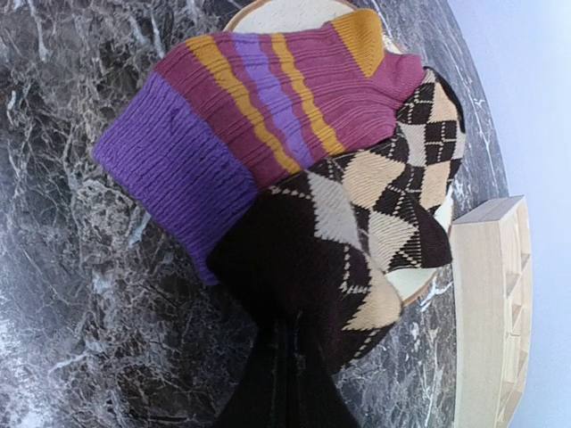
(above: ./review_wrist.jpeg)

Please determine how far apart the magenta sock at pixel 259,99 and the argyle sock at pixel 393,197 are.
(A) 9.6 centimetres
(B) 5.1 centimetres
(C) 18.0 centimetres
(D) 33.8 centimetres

(A) 9.6 centimetres

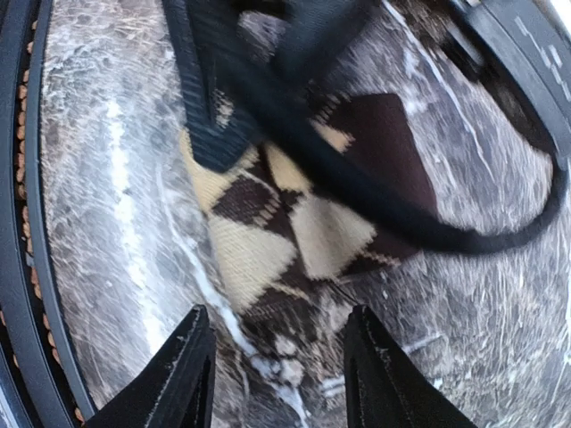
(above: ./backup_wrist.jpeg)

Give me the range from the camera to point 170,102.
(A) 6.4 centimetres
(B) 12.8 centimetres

(B) 12.8 centimetres

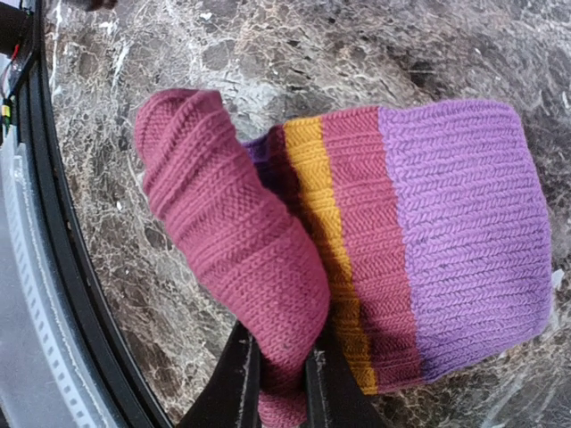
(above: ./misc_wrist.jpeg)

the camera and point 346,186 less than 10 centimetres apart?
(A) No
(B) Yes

(B) Yes

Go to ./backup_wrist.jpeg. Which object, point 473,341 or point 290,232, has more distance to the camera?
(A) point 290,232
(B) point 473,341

(B) point 473,341

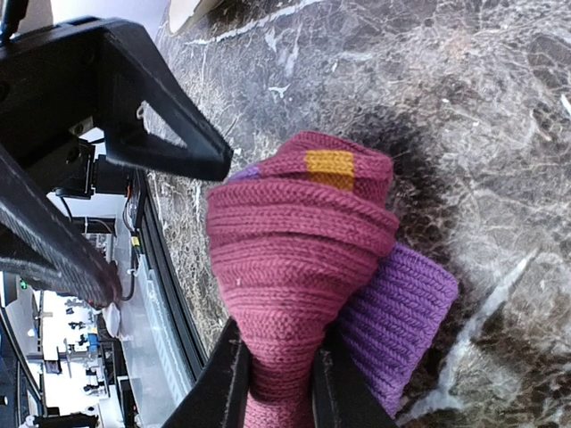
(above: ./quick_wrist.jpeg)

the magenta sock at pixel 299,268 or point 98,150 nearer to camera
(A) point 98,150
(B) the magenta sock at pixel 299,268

(B) the magenta sock at pixel 299,268

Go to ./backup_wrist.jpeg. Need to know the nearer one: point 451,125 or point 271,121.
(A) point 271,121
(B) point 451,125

(A) point 271,121

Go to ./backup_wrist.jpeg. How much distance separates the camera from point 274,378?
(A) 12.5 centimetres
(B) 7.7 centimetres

(A) 12.5 centimetres

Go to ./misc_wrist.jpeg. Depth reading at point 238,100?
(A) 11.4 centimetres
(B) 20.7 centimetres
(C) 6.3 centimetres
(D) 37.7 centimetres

(A) 11.4 centimetres

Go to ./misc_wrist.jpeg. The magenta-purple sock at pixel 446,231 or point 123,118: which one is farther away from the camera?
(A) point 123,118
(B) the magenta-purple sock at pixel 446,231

(A) point 123,118

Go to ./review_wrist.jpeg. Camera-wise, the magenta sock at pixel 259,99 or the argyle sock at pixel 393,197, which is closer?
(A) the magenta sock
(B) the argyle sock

(A) the magenta sock

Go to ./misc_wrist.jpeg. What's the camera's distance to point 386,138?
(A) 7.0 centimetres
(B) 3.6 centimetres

(A) 7.0 centimetres

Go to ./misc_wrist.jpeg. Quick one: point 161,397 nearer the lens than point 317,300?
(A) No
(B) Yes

(A) No

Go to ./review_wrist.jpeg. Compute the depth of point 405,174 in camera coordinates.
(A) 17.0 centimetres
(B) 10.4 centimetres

(A) 17.0 centimetres

